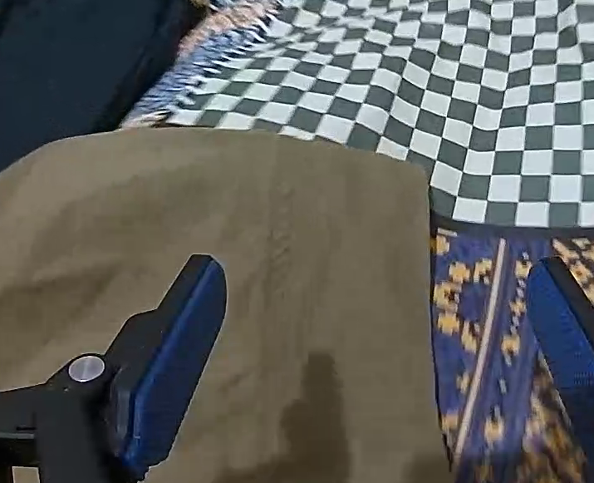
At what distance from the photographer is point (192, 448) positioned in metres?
0.18

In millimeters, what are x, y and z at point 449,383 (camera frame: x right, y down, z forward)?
(60, 60, 198)

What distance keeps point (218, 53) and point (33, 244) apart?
17.2 centimetres

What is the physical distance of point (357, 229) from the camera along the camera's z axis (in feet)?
0.72

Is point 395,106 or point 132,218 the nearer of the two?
point 132,218

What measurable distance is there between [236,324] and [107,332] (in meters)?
0.05

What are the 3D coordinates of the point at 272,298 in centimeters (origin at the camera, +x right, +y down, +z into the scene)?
(-1.0, 2.2, 20.2)

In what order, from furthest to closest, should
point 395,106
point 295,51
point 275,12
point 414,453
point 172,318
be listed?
point 275,12
point 295,51
point 395,106
point 414,453
point 172,318

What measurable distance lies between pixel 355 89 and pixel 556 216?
0.12 metres

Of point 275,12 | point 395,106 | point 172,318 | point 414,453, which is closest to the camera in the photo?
point 172,318

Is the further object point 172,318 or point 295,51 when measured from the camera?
point 295,51

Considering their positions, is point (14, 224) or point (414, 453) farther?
point (14, 224)

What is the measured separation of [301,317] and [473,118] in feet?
0.48

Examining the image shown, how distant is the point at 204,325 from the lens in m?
0.11

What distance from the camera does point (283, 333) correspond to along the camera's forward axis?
0.646 ft

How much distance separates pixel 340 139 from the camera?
0.24 m

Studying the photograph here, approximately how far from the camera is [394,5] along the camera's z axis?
1.037ft

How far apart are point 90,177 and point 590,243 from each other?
0.736ft

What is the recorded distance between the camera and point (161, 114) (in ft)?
0.86

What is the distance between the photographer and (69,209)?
0.21 meters

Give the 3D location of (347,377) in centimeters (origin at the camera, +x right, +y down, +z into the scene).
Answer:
(1.8, 5.2, 18.9)

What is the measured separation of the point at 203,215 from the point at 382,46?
6.35 inches

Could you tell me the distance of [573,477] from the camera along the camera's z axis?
0.512ft
